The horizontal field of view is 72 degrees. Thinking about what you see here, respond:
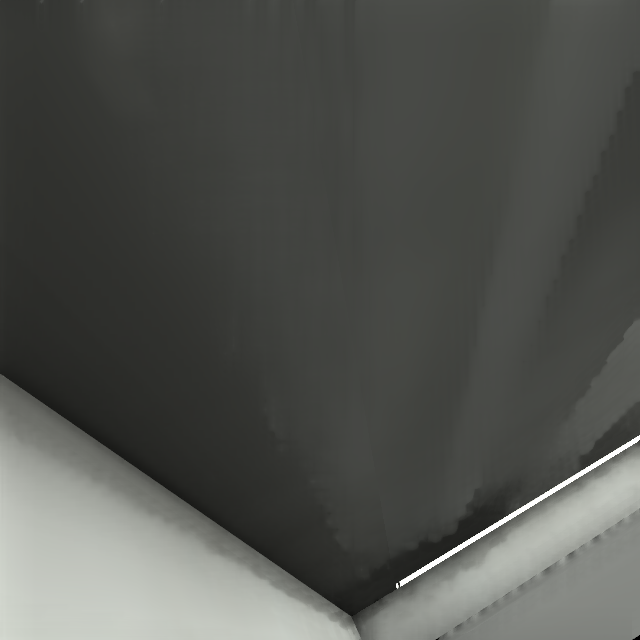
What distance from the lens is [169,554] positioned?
16.7cm

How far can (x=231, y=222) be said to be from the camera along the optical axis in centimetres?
11.6

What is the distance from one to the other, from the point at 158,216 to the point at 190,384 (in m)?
0.068

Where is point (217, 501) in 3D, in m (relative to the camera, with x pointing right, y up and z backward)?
(-0.054, -0.095, -0.229)

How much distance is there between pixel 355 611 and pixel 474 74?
36.67 inches

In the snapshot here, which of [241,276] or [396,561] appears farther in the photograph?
[396,561]

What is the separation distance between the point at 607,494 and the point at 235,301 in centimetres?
105.4

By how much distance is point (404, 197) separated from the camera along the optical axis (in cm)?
13.8

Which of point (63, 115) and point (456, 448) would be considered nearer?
point (63, 115)

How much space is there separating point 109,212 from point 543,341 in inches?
10.42

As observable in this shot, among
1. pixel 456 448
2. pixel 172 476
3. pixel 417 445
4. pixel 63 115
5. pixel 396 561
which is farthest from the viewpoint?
pixel 396 561

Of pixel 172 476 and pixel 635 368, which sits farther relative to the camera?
pixel 635 368

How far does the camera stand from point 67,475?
0.409 ft

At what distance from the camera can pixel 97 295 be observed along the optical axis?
11.3 centimetres

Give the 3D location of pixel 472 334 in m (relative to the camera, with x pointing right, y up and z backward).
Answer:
(0.079, -0.008, -0.226)

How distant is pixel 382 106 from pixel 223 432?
13.8 cm

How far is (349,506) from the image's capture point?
0.340m

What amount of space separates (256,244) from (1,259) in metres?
0.060

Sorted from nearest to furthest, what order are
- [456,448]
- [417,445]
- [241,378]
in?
[241,378], [417,445], [456,448]

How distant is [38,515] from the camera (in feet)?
0.343

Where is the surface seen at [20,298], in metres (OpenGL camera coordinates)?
(-0.072, 0.005, -0.104)

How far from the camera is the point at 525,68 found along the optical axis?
0.124 meters

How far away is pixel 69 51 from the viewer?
0.077 m
